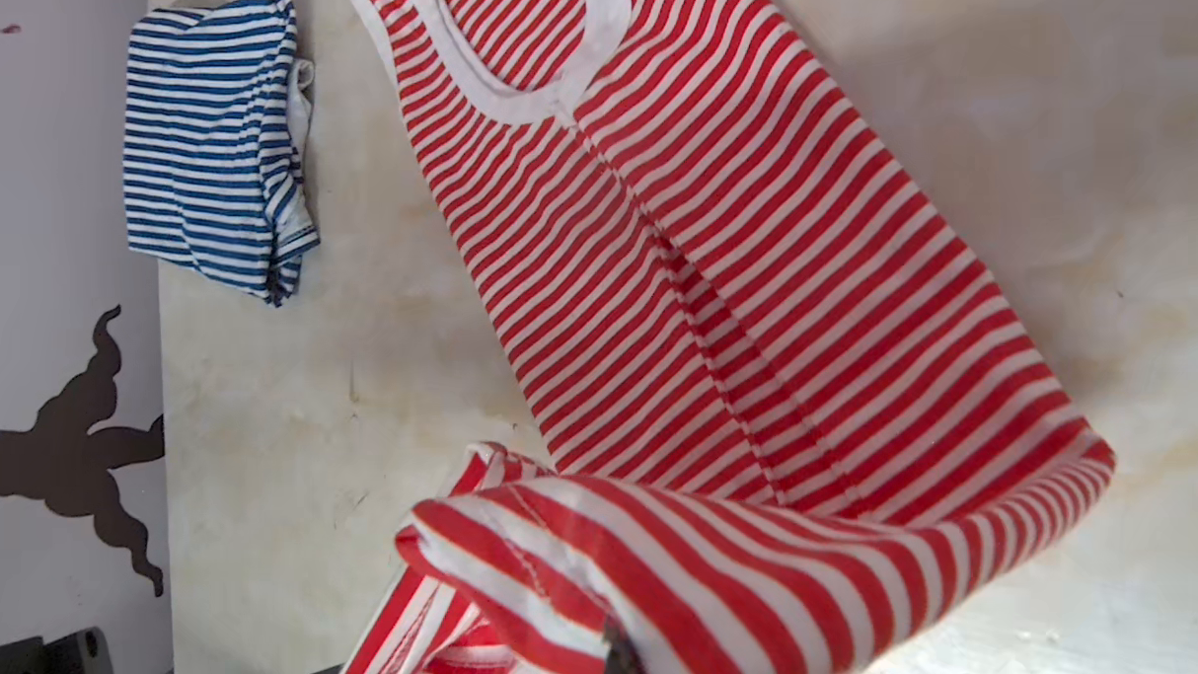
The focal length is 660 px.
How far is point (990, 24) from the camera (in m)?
0.217
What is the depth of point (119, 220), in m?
0.619
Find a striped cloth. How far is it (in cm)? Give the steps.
Pixel: (212, 162)
Edge pixels: (200, 9), (228, 284)
Span in the image = √((228 - 200)² + (284 - 9)²) = 276 px
Real span ≈ 18.5 cm
Distance = focal length × real span / span in the image = 660 × 18.5 / 276 = 44.2 cm
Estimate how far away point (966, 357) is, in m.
0.211
